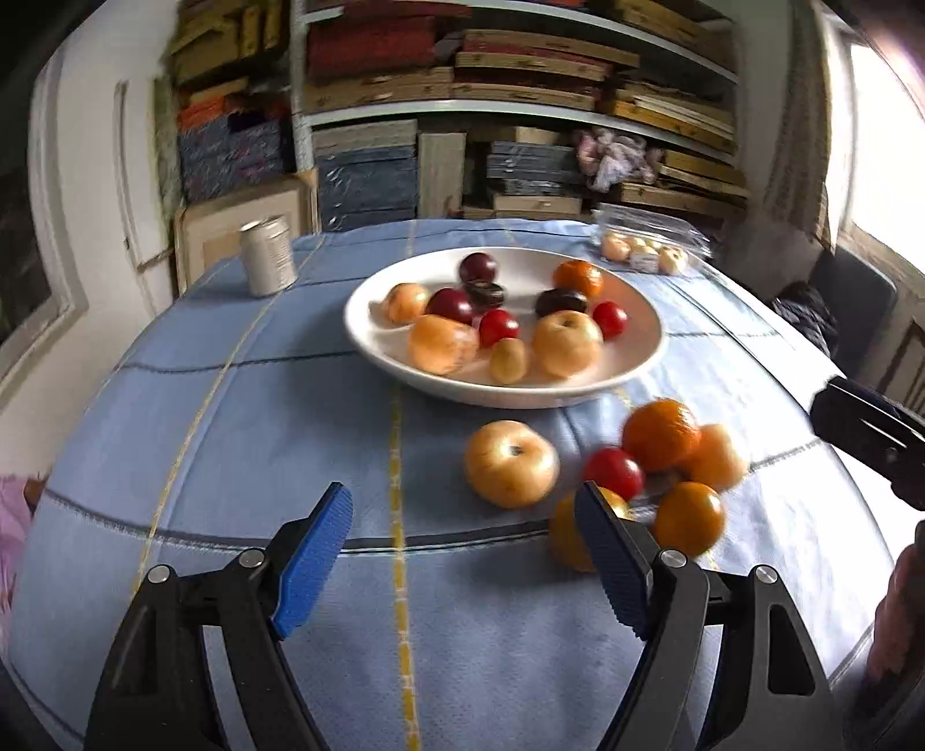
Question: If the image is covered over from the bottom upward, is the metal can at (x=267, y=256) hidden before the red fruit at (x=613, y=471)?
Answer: no

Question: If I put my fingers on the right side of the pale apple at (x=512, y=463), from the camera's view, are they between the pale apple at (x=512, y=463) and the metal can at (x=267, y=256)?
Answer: no

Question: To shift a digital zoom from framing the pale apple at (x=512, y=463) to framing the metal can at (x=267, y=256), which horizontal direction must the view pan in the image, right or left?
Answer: left

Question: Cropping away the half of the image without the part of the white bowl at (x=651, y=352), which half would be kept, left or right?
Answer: right

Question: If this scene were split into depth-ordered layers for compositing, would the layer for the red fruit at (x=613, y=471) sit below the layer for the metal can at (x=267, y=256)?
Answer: no

